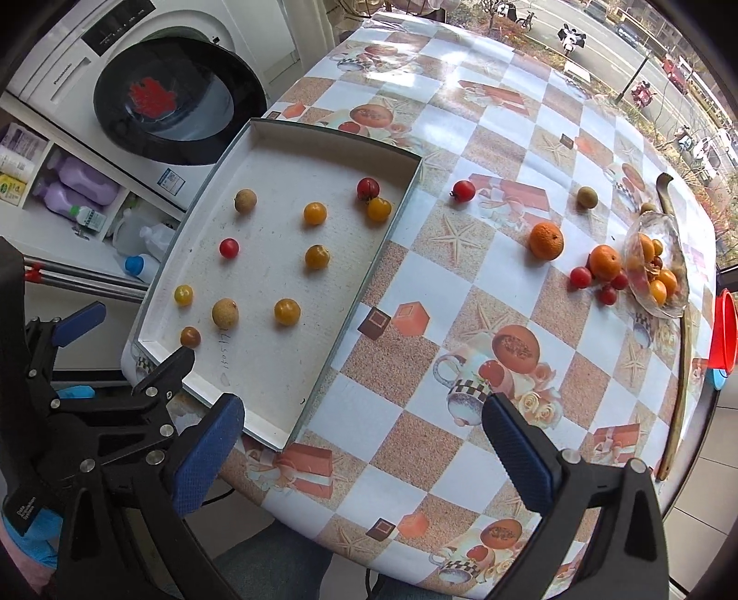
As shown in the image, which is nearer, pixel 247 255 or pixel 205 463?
pixel 205 463

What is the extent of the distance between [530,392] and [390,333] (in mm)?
147

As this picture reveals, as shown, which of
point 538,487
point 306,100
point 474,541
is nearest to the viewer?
point 538,487

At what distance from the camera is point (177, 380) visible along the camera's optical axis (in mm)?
135

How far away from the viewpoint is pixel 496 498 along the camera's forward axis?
21.8 centimetres

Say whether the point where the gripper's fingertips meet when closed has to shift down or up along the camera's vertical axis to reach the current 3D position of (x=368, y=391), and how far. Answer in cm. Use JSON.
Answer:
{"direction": "down", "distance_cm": 3.1}

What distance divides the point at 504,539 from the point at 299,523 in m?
0.224

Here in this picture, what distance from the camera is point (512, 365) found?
0.766 feet

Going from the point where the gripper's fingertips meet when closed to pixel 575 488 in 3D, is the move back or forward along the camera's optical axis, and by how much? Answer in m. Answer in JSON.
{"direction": "back", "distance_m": 0.077}

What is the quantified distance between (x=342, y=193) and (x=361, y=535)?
1.135 ft

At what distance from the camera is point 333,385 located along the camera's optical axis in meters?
0.250

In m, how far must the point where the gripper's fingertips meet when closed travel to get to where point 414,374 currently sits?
0.124

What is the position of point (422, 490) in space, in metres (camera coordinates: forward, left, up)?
(0.229, -0.058, -0.166)

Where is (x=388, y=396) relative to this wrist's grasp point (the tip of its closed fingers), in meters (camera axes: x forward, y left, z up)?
(0.115, -0.023, -0.035)

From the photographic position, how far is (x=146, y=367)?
10.64 inches

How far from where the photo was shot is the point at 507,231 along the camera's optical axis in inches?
9.73

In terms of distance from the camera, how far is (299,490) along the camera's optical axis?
0.235m

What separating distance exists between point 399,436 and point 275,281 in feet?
0.608

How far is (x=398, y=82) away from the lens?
0.282 m

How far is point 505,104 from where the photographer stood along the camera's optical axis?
0.262 metres

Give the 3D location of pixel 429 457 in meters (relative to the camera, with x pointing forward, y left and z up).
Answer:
(0.233, -0.062, -0.131)

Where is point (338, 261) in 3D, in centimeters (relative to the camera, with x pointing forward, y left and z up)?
(25.8, 2.2, 5.0)

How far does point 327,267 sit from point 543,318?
0.214m

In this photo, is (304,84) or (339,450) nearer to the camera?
(339,450)

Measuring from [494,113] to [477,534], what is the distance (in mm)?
489

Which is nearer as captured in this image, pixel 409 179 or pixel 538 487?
pixel 538 487

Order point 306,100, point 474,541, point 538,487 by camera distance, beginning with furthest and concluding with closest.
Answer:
1. point 306,100
2. point 474,541
3. point 538,487
